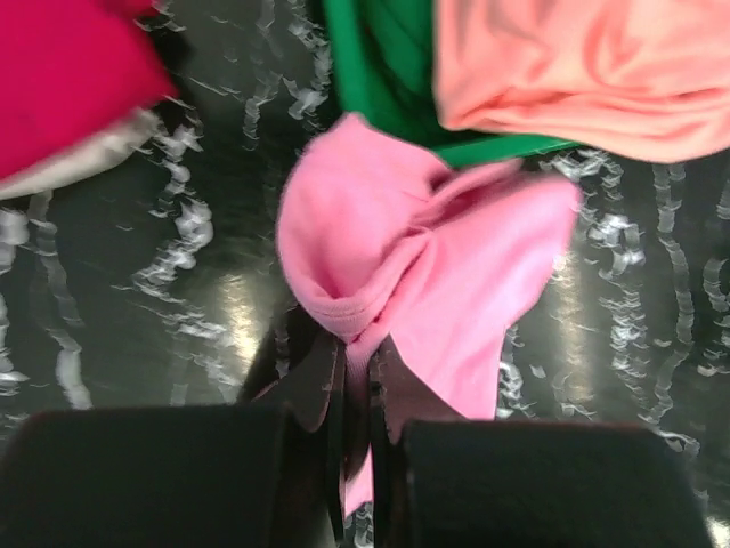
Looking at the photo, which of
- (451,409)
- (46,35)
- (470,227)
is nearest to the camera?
(451,409)

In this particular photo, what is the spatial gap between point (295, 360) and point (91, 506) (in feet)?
0.913

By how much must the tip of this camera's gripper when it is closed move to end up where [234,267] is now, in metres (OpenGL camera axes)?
(-0.084, 0.026, -0.139)

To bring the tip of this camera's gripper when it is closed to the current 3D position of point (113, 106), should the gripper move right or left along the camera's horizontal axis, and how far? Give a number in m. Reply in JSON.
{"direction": "left", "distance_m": 0.124}

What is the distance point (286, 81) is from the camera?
273 mm

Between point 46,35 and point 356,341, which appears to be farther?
point 46,35

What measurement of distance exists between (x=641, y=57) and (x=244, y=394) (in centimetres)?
29.7

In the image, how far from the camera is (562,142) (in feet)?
0.774

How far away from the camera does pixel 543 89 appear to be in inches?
8.62

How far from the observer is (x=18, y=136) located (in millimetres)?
216

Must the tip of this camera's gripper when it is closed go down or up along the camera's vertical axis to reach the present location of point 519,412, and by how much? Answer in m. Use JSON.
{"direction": "down", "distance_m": 0.081}

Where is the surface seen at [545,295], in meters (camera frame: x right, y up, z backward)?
(0.127, -0.012, -0.315)

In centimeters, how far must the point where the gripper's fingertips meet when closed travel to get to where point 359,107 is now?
12.9

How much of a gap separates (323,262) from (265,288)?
178 millimetres

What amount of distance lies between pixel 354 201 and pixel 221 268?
182mm

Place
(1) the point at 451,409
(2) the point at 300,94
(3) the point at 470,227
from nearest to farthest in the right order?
(1) the point at 451,409 < (3) the point at 470,227 < (2) the point at 300,94

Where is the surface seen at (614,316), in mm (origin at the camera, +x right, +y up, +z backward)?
(182, -28, -325)

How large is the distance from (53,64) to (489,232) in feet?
0.708

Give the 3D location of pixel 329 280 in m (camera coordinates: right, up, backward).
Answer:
(-0.011, -0.001, -0.124)

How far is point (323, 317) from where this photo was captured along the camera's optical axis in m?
0.116

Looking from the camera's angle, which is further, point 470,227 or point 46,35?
point 46,35

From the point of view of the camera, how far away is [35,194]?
268mm

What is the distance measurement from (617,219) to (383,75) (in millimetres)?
194

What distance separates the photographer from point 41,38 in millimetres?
204

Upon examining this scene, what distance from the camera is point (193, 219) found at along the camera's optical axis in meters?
0.281

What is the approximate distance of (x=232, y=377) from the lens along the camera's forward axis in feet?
0.987
